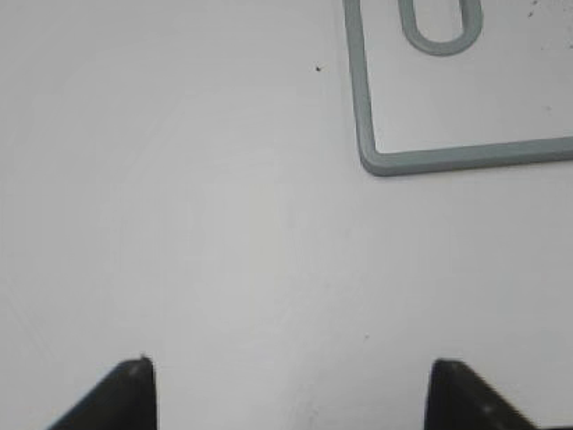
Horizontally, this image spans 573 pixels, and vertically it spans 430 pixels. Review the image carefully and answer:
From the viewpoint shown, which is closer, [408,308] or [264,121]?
[408,308]

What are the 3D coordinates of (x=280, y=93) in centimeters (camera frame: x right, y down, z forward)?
(-0.3, -6.1, 34.5)

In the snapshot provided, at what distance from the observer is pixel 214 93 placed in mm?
347

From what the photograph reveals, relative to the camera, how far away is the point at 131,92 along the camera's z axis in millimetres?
351

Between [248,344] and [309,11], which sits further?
[309,11]

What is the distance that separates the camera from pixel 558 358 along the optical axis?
1.004 ft

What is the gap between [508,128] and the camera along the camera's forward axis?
326 mm

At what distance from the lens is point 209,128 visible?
1.127 feet

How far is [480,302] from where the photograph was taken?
1.030ft

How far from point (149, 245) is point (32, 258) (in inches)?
2.30

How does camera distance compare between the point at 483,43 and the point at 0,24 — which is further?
the point at 0,24

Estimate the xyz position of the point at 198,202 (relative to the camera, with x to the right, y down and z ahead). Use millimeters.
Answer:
(-44, -6, 336)

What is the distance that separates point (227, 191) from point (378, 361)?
0.357 feet

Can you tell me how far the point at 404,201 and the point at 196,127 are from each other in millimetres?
110

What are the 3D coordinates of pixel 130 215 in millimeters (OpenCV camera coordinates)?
(-77, 0, 337)

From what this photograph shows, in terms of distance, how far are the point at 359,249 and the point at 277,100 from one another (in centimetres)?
8.6

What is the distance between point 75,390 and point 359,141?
179 mm

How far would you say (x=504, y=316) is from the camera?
0.31 meters

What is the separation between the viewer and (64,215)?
339mm

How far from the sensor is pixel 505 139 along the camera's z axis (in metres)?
0.33
